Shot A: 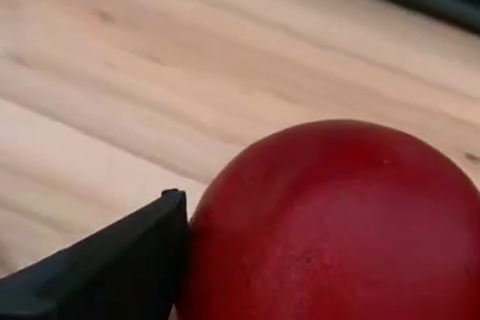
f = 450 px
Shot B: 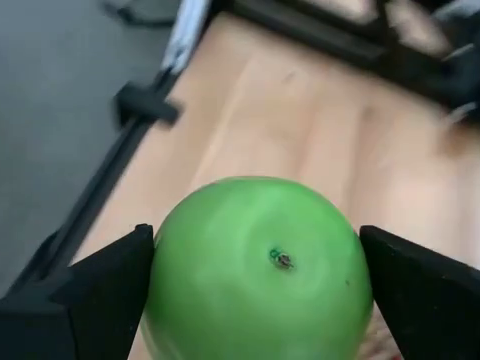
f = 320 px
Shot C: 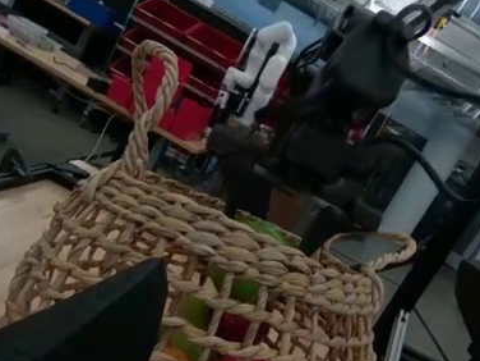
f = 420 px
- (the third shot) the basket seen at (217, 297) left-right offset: 5 centimeters to the left.
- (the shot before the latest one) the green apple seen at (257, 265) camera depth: 8 centimeters.
